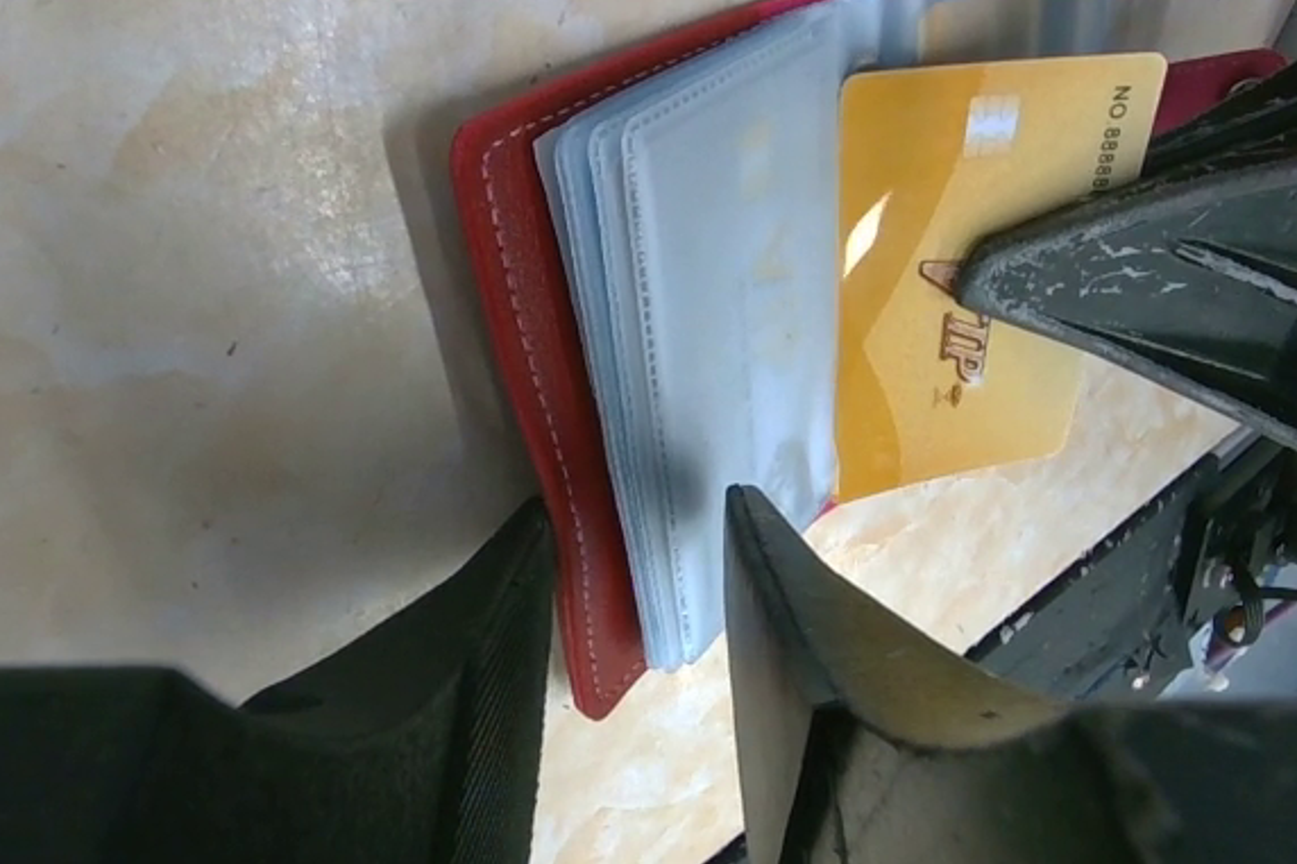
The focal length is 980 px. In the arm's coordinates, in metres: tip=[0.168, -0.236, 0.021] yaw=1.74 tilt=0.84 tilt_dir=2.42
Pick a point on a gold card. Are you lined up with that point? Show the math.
Gold card: pixel (976, 144)
Where the gripper would land if lowered vertically: (641, 510)
Error right in the picture ~ 0.064 m
Error up in the picture ~ 0.050 m
Picture right, in the arm's axes = (cos(yaw), sin(yaw)) = (cos(1.74), sin(1.74)) = (-0.168, 0.986)
Picture up, in the arm's axes = (-sin(yaw), cos(yaw)) = (-0.986, -0.168)
Move = error right * picture right + error up * picture up = 0.064 * (-0.168, 0.986) + 0.050 * (-0.986, -0.168) = (-0.060, 0.055) m
New position = tip + move = (0.168, -0.236) + (-0.060, 0.055) = (0.108, -0.181) m
Length of the move = sqrt((-0.060)**2 + 0.055**2) = 0.081 m
Lined up (within 0.02 m)? 0.081 >= 0.02, so no
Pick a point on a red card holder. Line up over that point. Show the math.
Red card holder: pixel (495, 173)
Where the gripper would land if lowered vertically: (641, 510)
Error right in the picture ~ -0.021 m
Error up in the picture ~ 0.053 m
Picture right, in the arm's axes = (cos(yaw), sin(yaw)) = (cos(1.74), sin(1.74)) = (-0.168, 0.986)
Picture up, in the arm's axes = (-sin(yaw), cos(yaw)) = (-0.986, -0.168)
Move = error right * picture right + error up * picture up = -0.021 * (-0.168, 0.986) + 0.053 * (-0.986, -0.168) = (-0.049, -0.030) m
New position = tip + move = (0.168, -0.236) + (-0.049, -0.030) = (0.119, -0.266) m
Length of the move = sqrt((-0.049)**2 + (-0.030)**2) = 0.057 m
Lined up before moving (within 0.02 m)? 0.057 >= 0.02, so no
